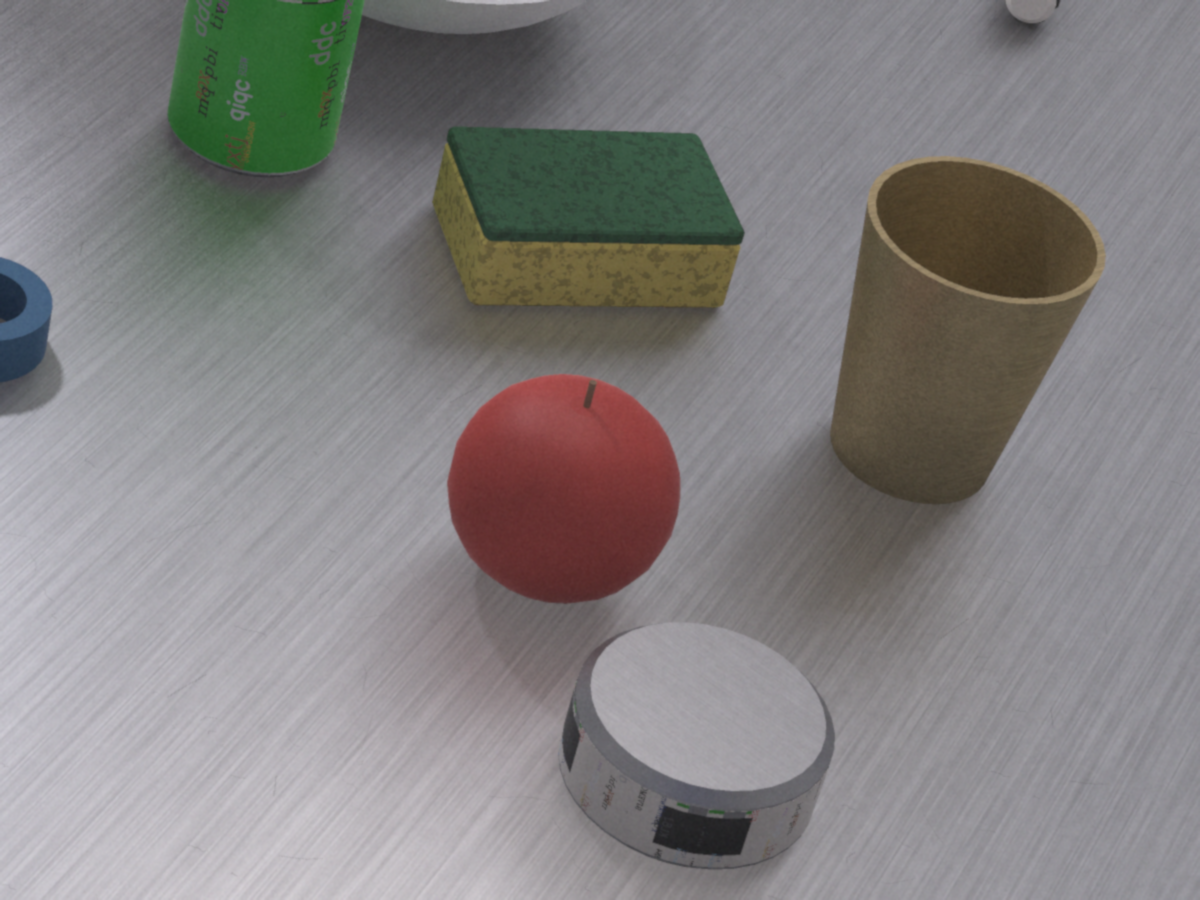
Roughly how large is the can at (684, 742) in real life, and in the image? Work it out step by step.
Real size ~ 8.3 cm
Endpoints: (570, 704), (821, 787)
Apparent size = sqrt((821 - 570)**2 + (787 - 704)**2) = 264 px
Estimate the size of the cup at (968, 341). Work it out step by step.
Real size ~ 12.5 cm
Endpoints: (942, 503), (997, 164)
Apparent size = sqrt((997 - 942)**2 + (503 - 164)**2) = 343 px
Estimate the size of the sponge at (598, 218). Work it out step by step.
Real size ~ 11.6 cm
Endpoints: (437, 214), (740, 223)
Apparent size = sqrt((740 - 437)**2 + (223 - 214)**2) = 303 px
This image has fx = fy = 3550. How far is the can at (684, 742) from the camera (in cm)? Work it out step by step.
Distance from the camera = focal length * real size / apparent size = 3550 * 8.3 / 264 = 111.6 cm
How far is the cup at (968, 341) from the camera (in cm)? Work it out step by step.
Distance from the camera = focal length * real size / apparent size = 3550 * 12.5 / 343 = 129.4 cm
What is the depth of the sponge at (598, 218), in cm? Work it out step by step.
Distance from the camera = focal length * real size / apparent size = 3550 * 11.6 / 303 = 135.9 cm
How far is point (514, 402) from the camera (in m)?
1.177
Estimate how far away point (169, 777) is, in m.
1.102
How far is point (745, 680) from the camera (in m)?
1.142
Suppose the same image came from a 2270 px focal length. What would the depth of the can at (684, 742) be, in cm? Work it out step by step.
Distance from the camera = focal length * real size / apparent size = 2270 * 8.3 / 264 = 71.4 cm
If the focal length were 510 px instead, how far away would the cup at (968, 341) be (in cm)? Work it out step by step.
Distance from the camera = focal length * real size / apparent size = 510 * 12.5 / 343 = 18.6 cm
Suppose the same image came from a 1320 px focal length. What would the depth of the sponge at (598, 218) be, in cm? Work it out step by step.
Distance from the camera = focal length * real size / apparent size = 1320 * 11.6 / 303 = 50.5 cm
